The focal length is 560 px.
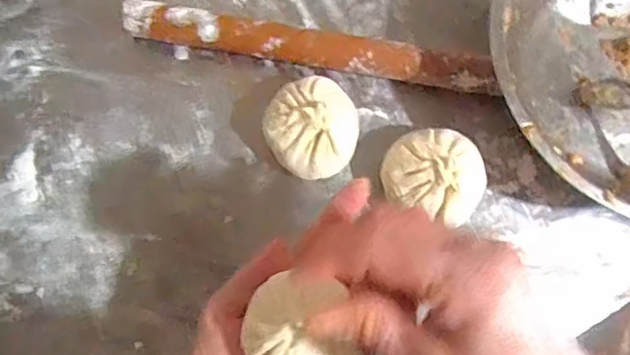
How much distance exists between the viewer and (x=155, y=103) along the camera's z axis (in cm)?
42.6

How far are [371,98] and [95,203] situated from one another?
22.0 cm

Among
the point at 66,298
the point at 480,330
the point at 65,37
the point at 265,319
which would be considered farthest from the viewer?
the point at 65,37

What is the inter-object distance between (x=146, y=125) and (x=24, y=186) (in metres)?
0.10

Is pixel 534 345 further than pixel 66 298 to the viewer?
No

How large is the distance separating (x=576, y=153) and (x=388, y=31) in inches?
6.59

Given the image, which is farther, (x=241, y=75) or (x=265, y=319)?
(x=241, y=75)

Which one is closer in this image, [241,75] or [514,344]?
[514,344]

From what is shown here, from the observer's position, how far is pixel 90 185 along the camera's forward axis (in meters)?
0.41

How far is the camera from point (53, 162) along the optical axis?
1.371 feet

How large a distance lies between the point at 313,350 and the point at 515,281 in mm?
108

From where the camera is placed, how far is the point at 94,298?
397mm

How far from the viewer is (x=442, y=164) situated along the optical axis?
0.36 metres

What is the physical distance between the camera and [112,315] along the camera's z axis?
0.40 metres

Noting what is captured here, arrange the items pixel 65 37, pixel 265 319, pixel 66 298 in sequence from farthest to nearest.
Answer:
pixel 65 37 → pixel 66 298 → pixel 265 319

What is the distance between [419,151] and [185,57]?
195mm

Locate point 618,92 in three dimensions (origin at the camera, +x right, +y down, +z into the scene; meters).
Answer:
(0.232, -0.065, 0.428)

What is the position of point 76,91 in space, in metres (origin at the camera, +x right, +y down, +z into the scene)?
(-0.183, -0.066, 0.429)

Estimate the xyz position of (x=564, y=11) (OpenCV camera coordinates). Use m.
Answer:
(0.194, -0.128, 0.435)

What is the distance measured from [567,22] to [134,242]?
1.204 ft

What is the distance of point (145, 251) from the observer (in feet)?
1.33

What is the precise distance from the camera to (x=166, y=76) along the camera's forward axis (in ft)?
1.41

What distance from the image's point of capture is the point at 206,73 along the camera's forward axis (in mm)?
430
